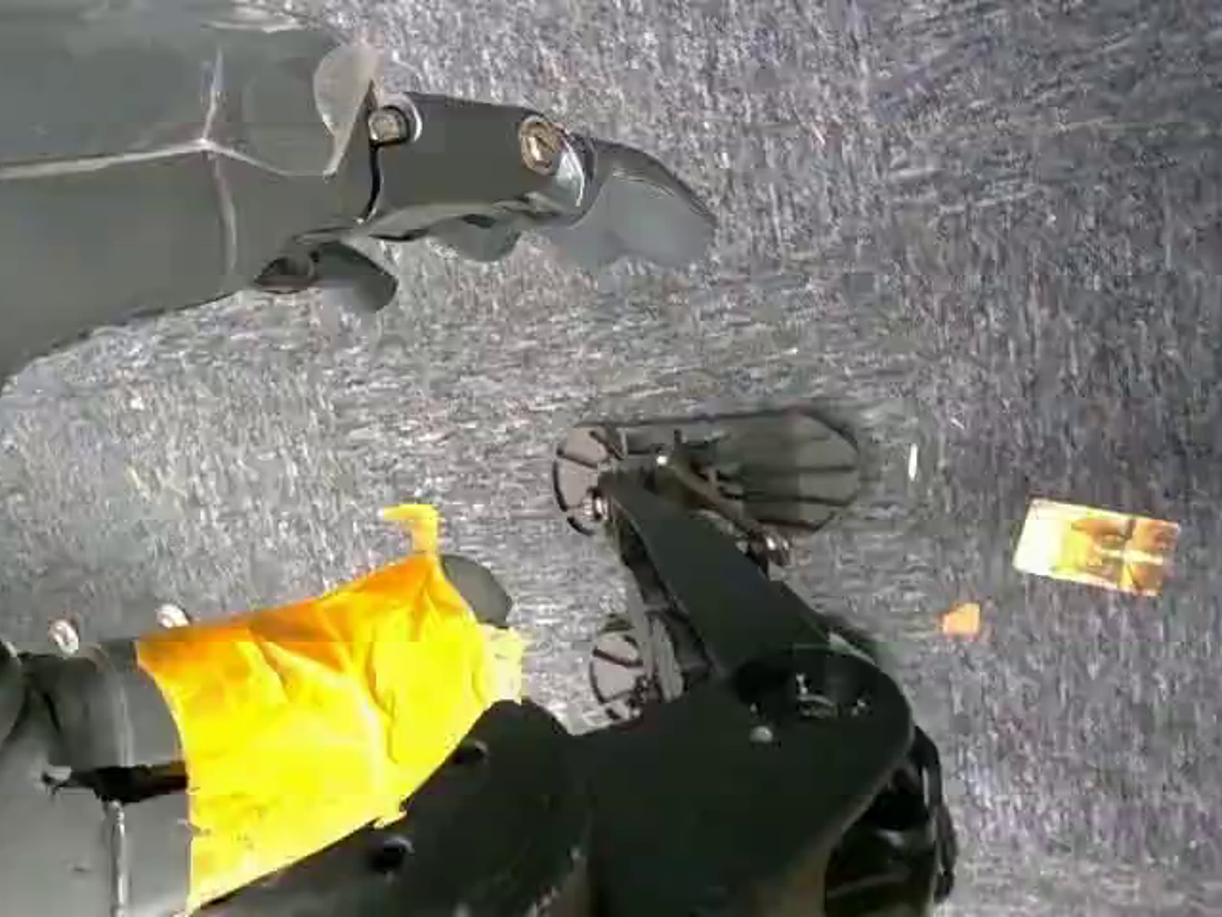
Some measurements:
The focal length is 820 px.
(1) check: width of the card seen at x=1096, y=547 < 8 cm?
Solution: yes
